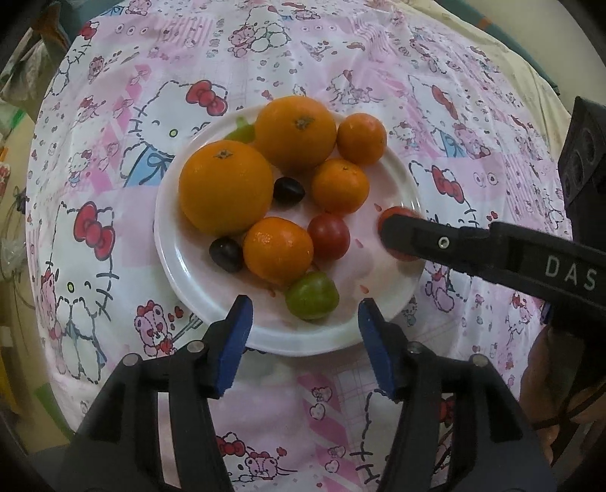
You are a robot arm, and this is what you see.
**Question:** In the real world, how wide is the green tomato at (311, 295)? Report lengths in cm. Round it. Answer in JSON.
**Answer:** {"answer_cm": 3}

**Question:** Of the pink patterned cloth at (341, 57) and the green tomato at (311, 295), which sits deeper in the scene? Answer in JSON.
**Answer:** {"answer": "pink patterned cloth"}

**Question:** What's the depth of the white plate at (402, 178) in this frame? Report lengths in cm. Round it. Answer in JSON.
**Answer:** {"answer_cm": 18}

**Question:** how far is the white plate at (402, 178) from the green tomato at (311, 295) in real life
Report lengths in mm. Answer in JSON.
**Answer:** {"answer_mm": 126}

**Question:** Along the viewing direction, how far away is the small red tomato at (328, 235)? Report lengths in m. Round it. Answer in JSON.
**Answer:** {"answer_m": 0.15}

